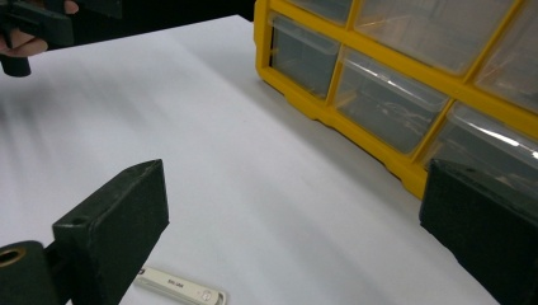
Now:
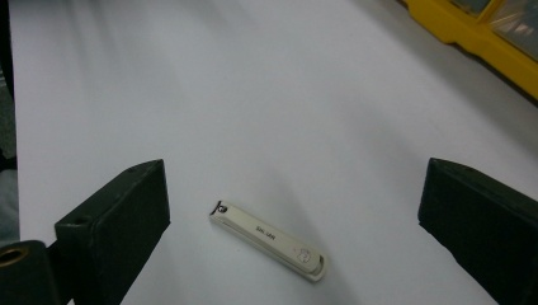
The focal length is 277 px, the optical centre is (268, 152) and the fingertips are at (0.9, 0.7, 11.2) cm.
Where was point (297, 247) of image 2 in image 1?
[201, 290]
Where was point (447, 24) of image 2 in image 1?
[309, 107]
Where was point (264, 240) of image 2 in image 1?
[174, 289]
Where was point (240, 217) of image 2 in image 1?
[155, 275]
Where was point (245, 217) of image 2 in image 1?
[159, 274]
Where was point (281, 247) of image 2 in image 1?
[187, 292]
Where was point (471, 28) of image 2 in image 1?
[323, 110]
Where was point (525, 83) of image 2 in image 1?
[363, 144]
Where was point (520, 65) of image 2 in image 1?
[357, 132]
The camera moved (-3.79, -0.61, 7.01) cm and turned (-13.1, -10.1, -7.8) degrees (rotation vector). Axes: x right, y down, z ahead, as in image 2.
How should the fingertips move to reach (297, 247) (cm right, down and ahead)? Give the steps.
Match in image 1: (201, 290)
Lens distortion: small
Corrected for the turn = (201, 290) rotated by (13.1, 10.1, 7.8) degrees = (242, 209)
Shift in x = 242 − 297 = -55 px
Pixels from centre = 242 − 268 = -26 px
Depth = (focal length × move right − pixels from centre × move ahead) / shift = (277 × (-3.79) − (-26) × 7.01) / (-55) = (-1049.83 − (-182.26)) / (-55) = -867.57 / (-55) = 15.8 cm
Right of the camera = (x − centre x) × depth / focal length = (297 − 268) × 15.8 / 277 = 1.7 cm
Down from the camera = (y − centre y) × depth / focal length = (247 − 152) × 15.8 / 277 = 5.4 cm
Offset = (right, down, depth) − fingertips = (1.7, 5.4, 15.8) − (0.9, 0.7, 11.2) = (0.8, 4.7, 4.6) cm
Between the fingers? no
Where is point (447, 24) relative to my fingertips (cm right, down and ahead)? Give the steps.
Match in image 1: (309, 107)
Lens distortion: small
Corrected for the turn = (309, 107) rotated by (13.1, 10.1, 7.8) degrees = (377, 45)
Shift in x = 377 − 447 = -70 px
Pixels from centre = 377 − 268 = 109 px
Depth = (focal length × move right − pixels from centre × move ahead) / shift = (277 × (-3.79) − 109 × 7.01) / (-70) = (-1049.83 − 764.09) / (-70) = -1813.92 / (-70) = 25.9 cm
Right of the camera ≈ 17.0 cm
Down from the camera ≈ -12.1 cm
Offset = (right, down, depth) − fingertips = (17.0, -12.1, 25.9) − (0.9, 0.7, 11.2) = (16.1, -12.8, 14.7) cm
Between the fingers? no
